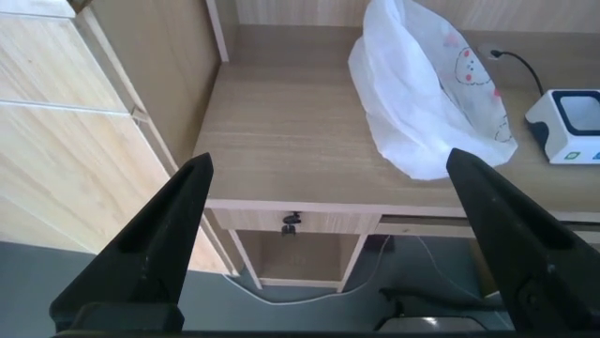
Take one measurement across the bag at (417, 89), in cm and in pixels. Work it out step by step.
Physical size ≈ 22.5 cm
Endpoints: (364, 108), (483, 66)
Size in pixels = √((483 − 364)² + (108 − 66)²) = 126 px
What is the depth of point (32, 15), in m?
0.307
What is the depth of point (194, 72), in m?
0.560
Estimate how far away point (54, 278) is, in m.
1.159
